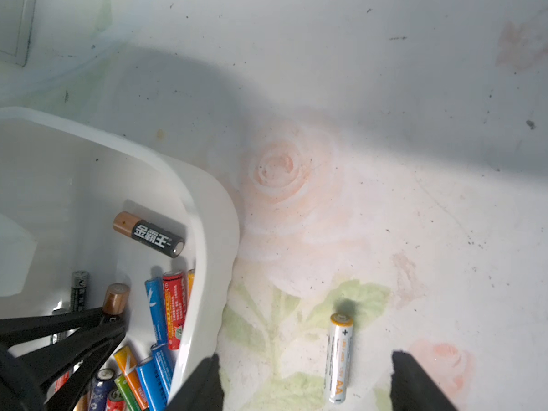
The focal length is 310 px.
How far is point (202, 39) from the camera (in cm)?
20.8
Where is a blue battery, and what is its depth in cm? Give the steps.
Position in the image: (153, 284)
Opposite edges: (153, 278), (161, 343)
Span in the image = sqrt((161 - 153)^2 + (343 - 278)^2) = 65 px
Physical span ≈ 4.4 cm
Depth = focal length * physical span / span in the image = 310 * 4.4 / 65 = 21.0 cm
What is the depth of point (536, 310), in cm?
17.1
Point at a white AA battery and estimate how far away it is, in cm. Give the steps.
Position in the image: (341, 322)
Opposite edges: (334, 403), (342, 314)
Span in the image = sqrt((342 - 334)^2 + (403 - 314)^2) = 89 px
Physical span ≈ 5.1 cm
Depth = focal length * physical span / span in the image = 310 * 5.1 / 89 = 17.8 cm
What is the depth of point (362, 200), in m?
0.189
